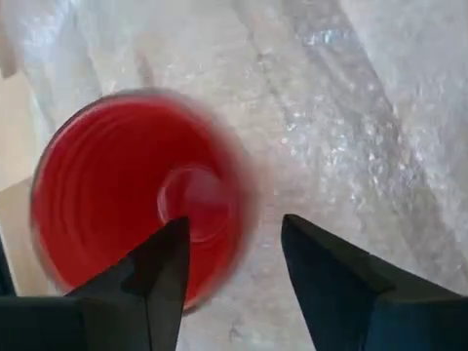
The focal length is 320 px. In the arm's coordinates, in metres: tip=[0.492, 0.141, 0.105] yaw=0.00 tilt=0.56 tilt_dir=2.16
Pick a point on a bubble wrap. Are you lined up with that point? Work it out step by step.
Bubble wrap: at (338, 79)
Spot straight below the gripper: (278, 220)
Gap right in the picture ≈ 0.039 m
Gap up in the picture ≈ 0.087 m
Picture right, in the arm's axes = (cos(yaw), sin(yaw)) = (cos(0.00), sin(0.00)) = (1.000, 0.000)
Picture up, in the arm's axes = (-sin(yaw), cos(yaw)) = (0.000, 1.000)
Move = gap right · picture right + gap up · picture up = 0.039 · (1.000, 0.000) + 0.087 · (0.000, 1.000) = (0.039, 0.087) m
New position = tip + move = (0.492, 0.141) + (0.039, 0.087) = (0.531, 0.228) m
Length of the move = √(0.039² + 0.087²) = 0.095 m
Lined up (within 0.02 m)? 0.095 ≥ 0.02, so no
